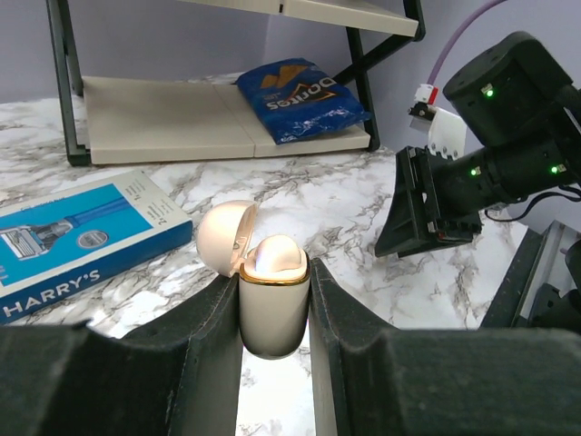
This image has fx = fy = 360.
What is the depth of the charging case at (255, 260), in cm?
11.3
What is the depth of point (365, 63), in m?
0.66
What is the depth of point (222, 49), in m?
0.78
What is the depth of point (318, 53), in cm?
79.6
